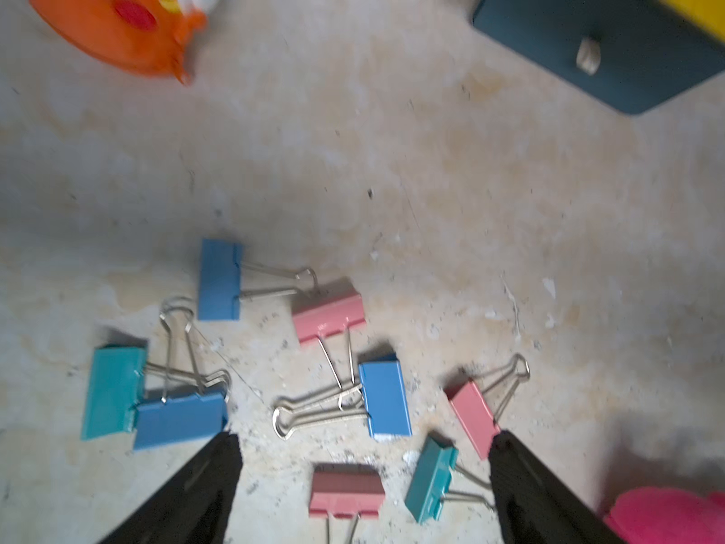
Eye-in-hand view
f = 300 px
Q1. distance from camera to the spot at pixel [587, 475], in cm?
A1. It's 26.2 centimetres away.

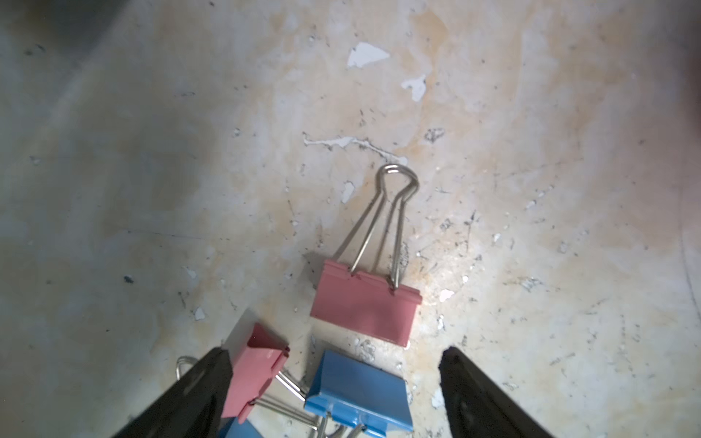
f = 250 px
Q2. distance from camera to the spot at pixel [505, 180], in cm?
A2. It's 12.6 centimetres away.

